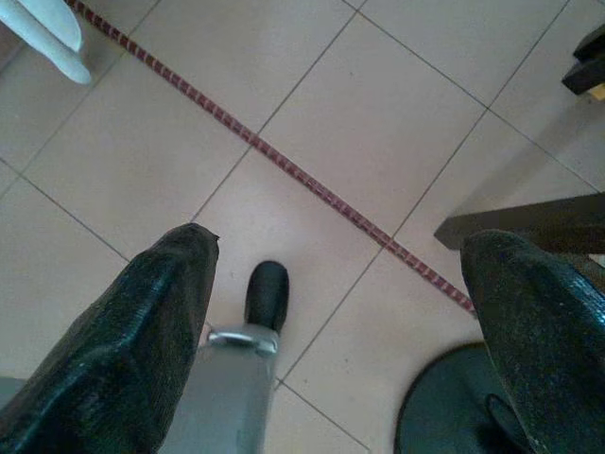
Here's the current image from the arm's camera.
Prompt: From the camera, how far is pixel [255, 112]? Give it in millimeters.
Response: Around 692 millimeters.

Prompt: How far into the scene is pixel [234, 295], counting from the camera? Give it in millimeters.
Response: The camera is 671 millimeters from pixel [234, 295].

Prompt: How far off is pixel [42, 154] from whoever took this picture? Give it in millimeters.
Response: I'd say 678 millimeters.

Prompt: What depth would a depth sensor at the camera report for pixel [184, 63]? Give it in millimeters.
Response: Looks like 693 millimeters.

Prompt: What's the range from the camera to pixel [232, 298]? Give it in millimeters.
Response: Roughly 669 millimeters from the viewpoint.

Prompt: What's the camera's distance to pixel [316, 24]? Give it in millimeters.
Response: I'd estimate 706 millimeters.

